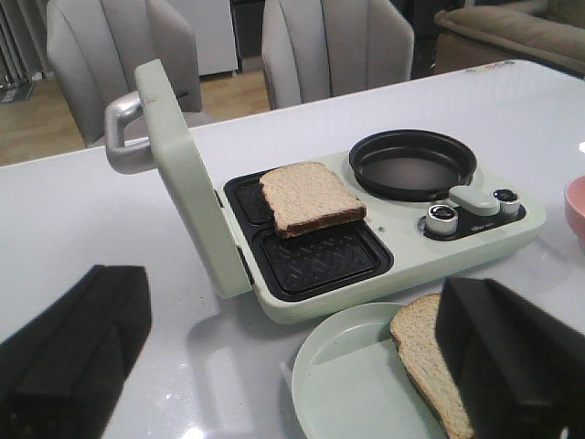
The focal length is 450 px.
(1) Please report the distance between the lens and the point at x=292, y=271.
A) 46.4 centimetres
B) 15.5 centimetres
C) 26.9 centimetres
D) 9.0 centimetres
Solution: A)
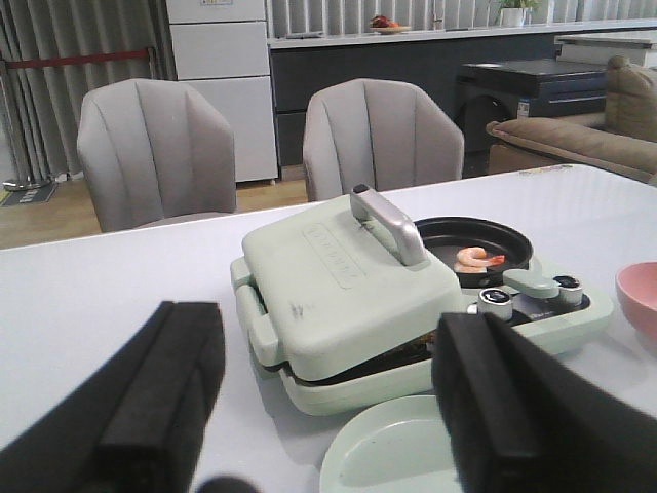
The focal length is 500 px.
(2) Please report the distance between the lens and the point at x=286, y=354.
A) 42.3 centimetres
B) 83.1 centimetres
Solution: A)
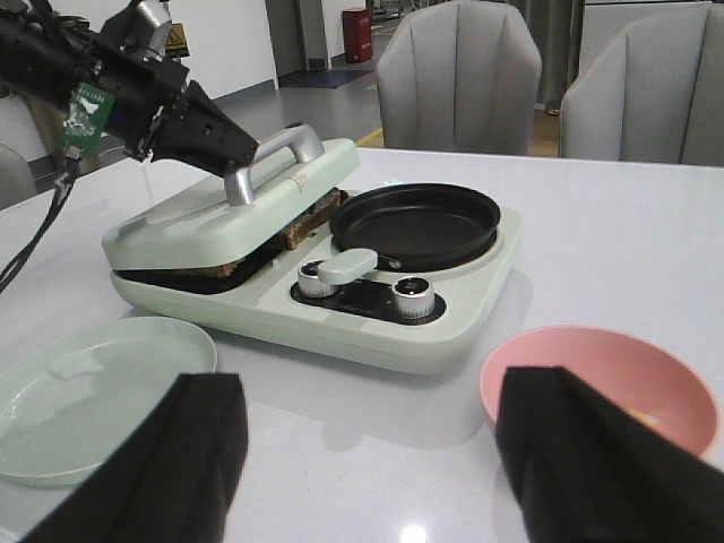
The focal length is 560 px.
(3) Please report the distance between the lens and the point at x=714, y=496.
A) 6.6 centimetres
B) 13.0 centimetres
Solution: A)
